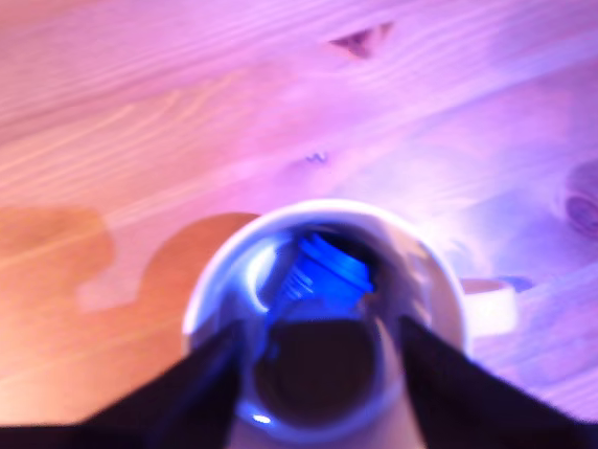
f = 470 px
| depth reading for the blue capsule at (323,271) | 6.9 inches |
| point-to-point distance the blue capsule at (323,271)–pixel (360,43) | 4.4 inches |
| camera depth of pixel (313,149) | 8.4 inches |
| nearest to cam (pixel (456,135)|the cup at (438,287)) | the cup at (438,287) |
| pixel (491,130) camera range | 8.8 inches |
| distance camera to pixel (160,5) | 8.3 inches |
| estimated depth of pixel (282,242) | 7.9 inches |
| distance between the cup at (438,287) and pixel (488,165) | 4.1 inches |
